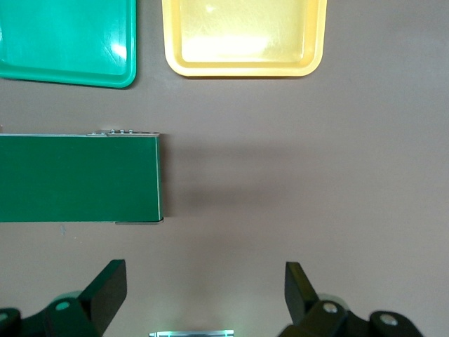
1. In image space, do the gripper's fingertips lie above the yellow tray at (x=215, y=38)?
no
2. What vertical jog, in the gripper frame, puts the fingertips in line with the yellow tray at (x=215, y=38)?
0.249 metres up
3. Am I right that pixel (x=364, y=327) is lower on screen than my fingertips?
yes
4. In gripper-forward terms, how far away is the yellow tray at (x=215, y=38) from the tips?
0.334 metres
